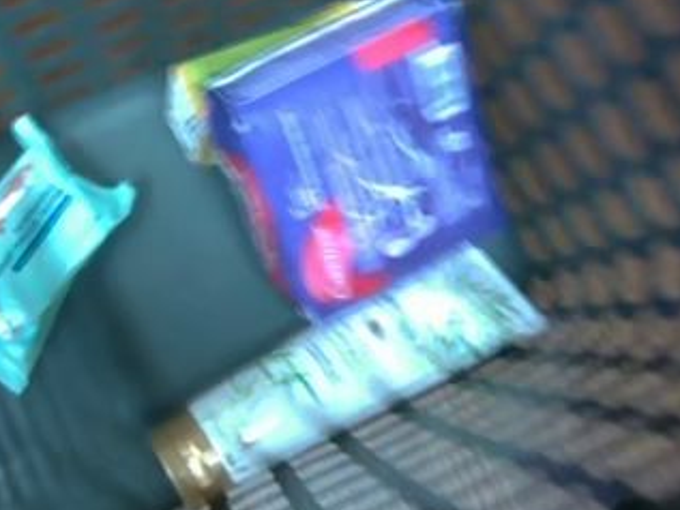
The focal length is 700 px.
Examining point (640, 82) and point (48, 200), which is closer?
point (640, 82)

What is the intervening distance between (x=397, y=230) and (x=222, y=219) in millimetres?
108

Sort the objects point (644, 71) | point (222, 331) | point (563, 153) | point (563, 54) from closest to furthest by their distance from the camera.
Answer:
point (644, 71) → point (563, 54) → point (563, 153) → point (222, 331)

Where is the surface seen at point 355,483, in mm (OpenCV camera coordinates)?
(6, 95, 290)

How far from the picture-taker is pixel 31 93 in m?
0.342

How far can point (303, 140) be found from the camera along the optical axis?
320mm

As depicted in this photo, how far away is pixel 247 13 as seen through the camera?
382mm

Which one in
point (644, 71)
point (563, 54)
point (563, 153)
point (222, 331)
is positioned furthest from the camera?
point (222, 331)

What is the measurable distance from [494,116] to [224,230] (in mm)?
160

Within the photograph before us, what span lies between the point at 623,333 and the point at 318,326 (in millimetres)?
144

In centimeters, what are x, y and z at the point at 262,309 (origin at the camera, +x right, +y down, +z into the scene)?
(-4.5, 3.1, 39.6)

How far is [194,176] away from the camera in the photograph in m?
0.403

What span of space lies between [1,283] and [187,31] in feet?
0.548

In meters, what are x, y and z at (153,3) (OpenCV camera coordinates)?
(-0.089, -0.121, 0.328)

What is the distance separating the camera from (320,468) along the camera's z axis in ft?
1.070

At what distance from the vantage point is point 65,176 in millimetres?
358

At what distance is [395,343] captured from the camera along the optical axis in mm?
385

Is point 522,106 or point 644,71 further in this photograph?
point 522,106

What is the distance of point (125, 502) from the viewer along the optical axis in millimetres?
362

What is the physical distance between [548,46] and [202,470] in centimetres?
26.1

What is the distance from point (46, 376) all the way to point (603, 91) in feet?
1.019

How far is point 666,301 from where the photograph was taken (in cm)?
31.9

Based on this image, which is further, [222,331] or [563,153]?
[222,331]
